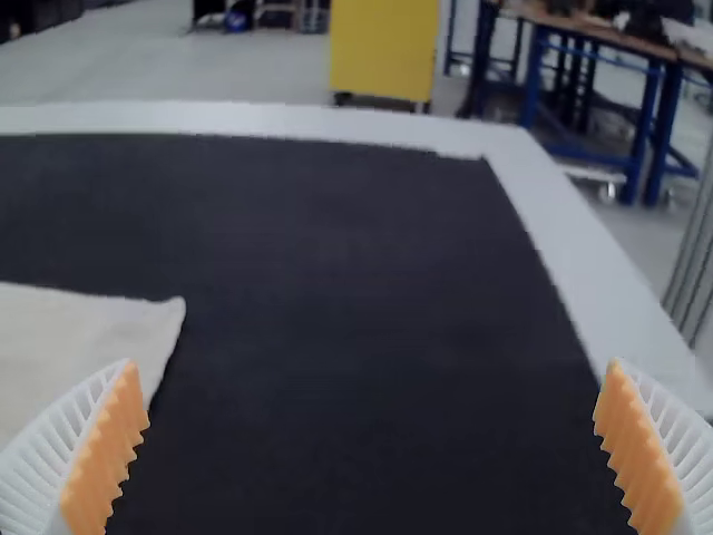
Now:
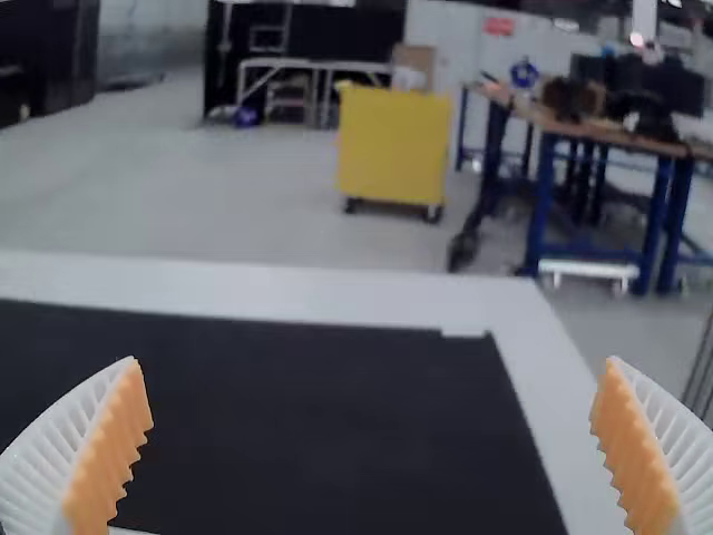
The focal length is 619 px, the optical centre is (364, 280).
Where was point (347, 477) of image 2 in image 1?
[342, 252]
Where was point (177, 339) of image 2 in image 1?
[169, 151]
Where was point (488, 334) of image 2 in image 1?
[482, 158]
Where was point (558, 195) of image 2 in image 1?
[546, 99]
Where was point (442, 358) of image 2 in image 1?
[438, 170]
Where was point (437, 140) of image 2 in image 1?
[426, 39]
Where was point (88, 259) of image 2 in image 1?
[82, 105]
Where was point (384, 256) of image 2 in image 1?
hidden
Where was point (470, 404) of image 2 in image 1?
[468, 205]
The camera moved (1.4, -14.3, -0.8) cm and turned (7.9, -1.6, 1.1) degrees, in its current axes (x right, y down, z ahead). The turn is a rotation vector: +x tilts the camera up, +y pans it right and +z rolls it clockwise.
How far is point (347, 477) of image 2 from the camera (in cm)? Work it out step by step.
Match in image 1: (342, 252)
Lens distortion: too large to triangulate
Depth ≈ 58.8 cm
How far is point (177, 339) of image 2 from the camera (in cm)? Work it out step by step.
Match in image 1: (169, 151)
Lens distortion: too large to triangulate
Depth ≈ 81.9 cm
